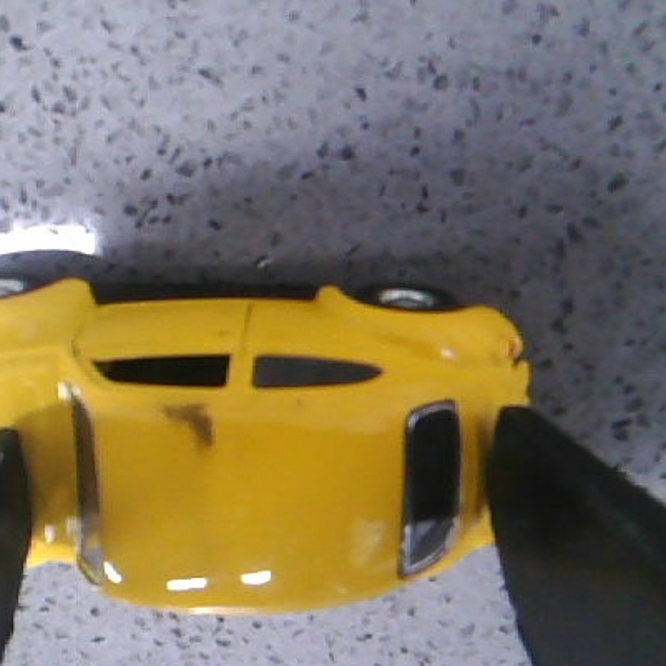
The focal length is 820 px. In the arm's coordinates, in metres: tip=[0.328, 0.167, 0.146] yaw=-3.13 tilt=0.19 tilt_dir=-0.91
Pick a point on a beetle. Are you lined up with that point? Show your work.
Beetle: pixel (243, 459)
Going straight down, the gripper lands at: (273, 481)
Error right in the image ≈ -0.003 m
Error up in the image ≈ 0.006 m
Image right, in the arm's axes = (cos(yaw), sin(yaw)) = (cos(-3.13), sin(-3.13)) = (-1.000, -0.012)
Image up, in the arm's axes = (-sin(yaw), cos(yaw)) = (0.012, -1.000)
Move = error right · image right + error up · image up = -0.003 · (-1.000, -0.012) + 0.006 · (0.012, -1.000) = (0.003, -0.006) m
Target = tip + move = (0.328, 0.167) + (0.003, -0.006) = (0.331, 0.161) m
Length of the move = √(0.003² + (-0.006)²) = 0.007 m
Lined up (within 0.02 m)? 0.007 < 0.02, so yes
